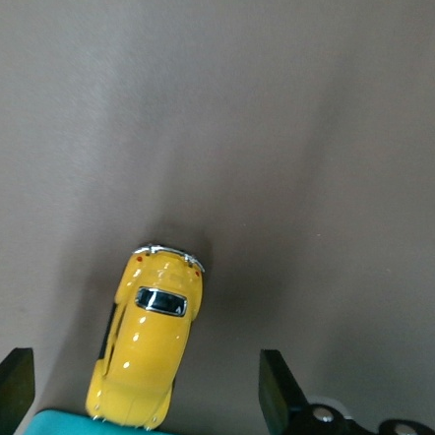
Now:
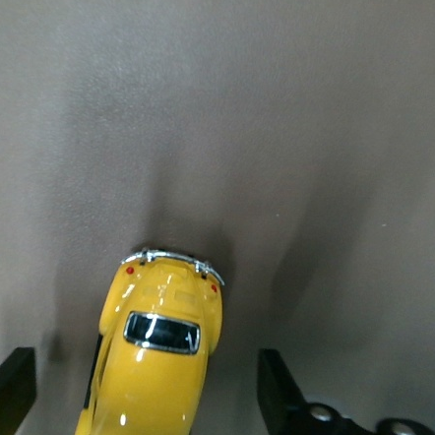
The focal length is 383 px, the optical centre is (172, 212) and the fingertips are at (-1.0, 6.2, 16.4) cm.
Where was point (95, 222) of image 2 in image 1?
[116, 216]
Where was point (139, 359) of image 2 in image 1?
[142, 321]
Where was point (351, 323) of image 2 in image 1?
[294, 305]
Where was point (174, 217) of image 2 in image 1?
[172, 222]
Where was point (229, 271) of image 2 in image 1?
[208, 263]
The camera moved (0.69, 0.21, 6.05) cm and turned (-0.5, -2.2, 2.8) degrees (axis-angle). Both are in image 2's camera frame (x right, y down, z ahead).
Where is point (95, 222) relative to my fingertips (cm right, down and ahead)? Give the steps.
Match in image 1: (116, 216)
Lens distortion: small
With the camera's turn undone = (116, 216) rotated by (0.5, 2.2, -2.8) degrees = (131, 215)
Shift in x = 131 − 95 = 36 px
Pixels from centre = 131 − 172 = -41 px
Depth = (focal length × move right − pixels from centre × move ahead) / shift = (383 × 0.69 − (-41) × 6.05) / 36 = (264.27 − (-248.05)) / 36 = 512.32 / 36 = 14.2 cm
Right of the camera = (x − centre x) × depth / focal length = (95 − 172) × 14.2 / 383 = -2.9 cm
Down from the camera = (y − centre y) × depth / focal length = (222 − 212) × 14.2 / 383 = 0.4 cm
Offset = (right, down, depth) − fingertips = (-2.9, 0.4, 14.2) − (-1.0, 6.2, 16.4) = (-1.9, -5.8, -2.2) cm
Between the fingers? no
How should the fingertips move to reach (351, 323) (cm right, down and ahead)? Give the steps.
Match in image 1: (294, 305)
Lens distortion: small
With the camera's turn undone = (294, 305) rotated by (0.5, 2.2, -2.8) degrees = (315, 296)
Shift in x = 315 − 351 = -36 px
Pixels from centre = 315 − 172 = 143 px
Depth = (focal length × move right − pixels from centre × move ahead) / shift = (383 × 0.69 − 143 × 6.05) / (-36) = (264.27 − 865.15) / (-36) = -600.88 / (-36) = 16.7 cm
Right of the camera = (x − centre x) × depth / focal length = (351 − 172) × 16.7 / 383 = 7.8 cm
Down from the camera = (y − centre y) × depth / focal length = (323 − 212) × 16.7 / 383 = 4.8 cm
Offset = (right, down, depth) − fingertips = (7.8, 4.8, 16.7) − (-1.0, 6.2, 16.4) = (8.8, -1.4, 0.3) cm
Between the fingers? no
